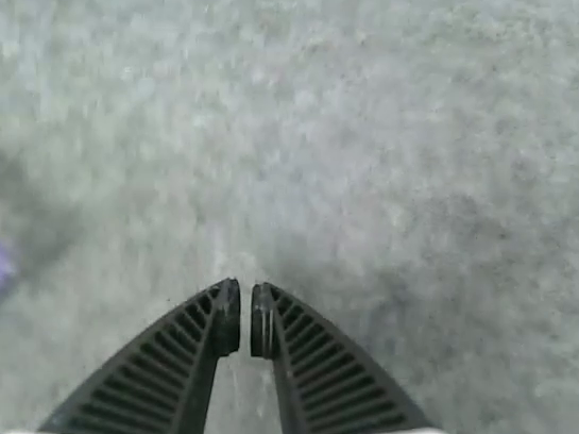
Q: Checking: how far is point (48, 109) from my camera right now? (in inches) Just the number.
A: 7.6
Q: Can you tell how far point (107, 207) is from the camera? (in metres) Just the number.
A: 0.177
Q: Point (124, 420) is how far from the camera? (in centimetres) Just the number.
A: 8.0
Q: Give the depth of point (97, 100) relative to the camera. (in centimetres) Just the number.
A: 19.6
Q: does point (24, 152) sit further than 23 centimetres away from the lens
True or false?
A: False.
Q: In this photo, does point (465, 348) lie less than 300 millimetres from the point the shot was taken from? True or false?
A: True.
